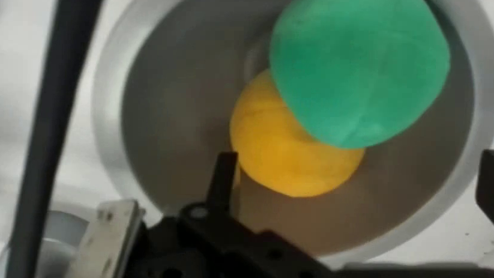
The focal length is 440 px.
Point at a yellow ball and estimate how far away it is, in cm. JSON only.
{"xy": [299, 166], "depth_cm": 18.1}
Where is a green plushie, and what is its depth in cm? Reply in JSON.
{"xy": [358, 51], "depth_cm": 14.2}
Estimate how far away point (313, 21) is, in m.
0.146
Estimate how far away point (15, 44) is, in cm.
16.0
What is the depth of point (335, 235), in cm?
21.9
